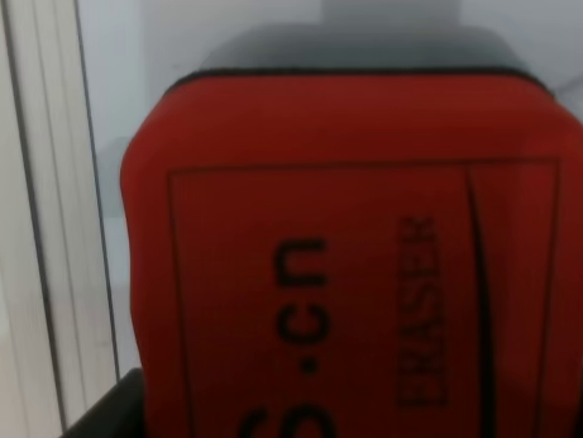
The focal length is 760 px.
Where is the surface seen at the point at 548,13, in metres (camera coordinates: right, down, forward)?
(0.036, -0.029, 0.107)

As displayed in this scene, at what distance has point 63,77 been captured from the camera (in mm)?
116

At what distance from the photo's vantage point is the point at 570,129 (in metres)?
0.085

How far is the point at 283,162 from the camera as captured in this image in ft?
0.278

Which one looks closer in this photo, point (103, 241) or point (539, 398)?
point (539, 398)

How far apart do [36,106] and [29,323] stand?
37 mm

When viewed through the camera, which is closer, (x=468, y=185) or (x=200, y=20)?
(x=468, y=185)

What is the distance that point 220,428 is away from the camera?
0.306 ft

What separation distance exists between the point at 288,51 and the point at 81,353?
0.204 feet

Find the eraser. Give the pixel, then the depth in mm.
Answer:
(363, 287), 89 mm

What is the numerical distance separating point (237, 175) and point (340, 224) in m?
0.013

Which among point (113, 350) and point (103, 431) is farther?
point (113, 350)

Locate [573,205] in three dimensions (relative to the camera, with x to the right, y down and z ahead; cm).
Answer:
(3.2, -0.2, 8.6)

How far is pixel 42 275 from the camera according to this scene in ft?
0.419

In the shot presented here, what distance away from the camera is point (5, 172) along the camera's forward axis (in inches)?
4.78

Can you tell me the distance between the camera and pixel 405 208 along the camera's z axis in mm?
86

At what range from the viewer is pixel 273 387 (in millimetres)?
92

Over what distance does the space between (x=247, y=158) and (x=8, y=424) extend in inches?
3.18
